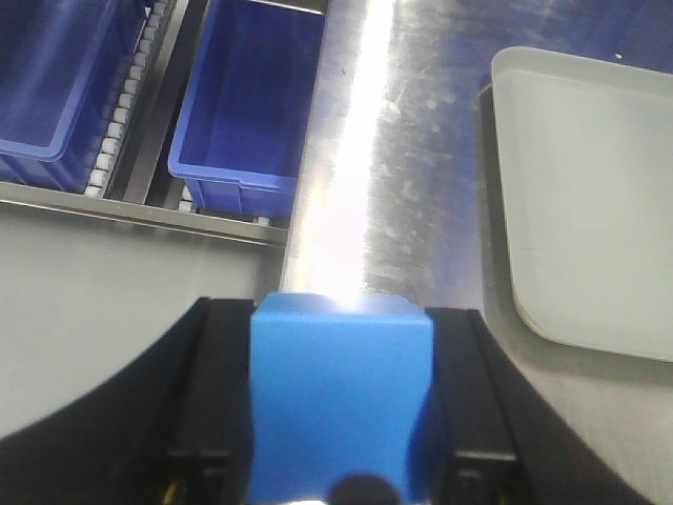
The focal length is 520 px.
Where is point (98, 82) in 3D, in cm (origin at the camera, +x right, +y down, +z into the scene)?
(-39.2, -24.6, 91.0)

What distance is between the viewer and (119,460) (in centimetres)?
6.3

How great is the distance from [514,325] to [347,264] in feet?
0.327

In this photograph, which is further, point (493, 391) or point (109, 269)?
point (109, 269)

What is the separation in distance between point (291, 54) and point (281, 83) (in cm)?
9.7

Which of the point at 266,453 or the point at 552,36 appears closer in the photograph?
the point at 266,453

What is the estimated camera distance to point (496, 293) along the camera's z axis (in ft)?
1.002

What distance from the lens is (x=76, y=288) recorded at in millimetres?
1062

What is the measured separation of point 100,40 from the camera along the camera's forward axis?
893 mm

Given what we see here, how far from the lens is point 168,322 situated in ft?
3.446

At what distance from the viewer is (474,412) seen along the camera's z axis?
8.5 centimetres

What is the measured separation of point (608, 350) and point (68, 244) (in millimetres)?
1080

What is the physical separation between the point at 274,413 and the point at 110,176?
0.967m

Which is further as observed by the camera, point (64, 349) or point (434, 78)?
point (64, 349)

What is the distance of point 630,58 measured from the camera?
450 millimetres

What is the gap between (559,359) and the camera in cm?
28.9

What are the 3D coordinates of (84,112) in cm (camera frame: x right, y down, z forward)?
(-39.5, -18.5, 86.4)

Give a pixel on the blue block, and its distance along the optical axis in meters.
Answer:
[342,395], 0.093 meters
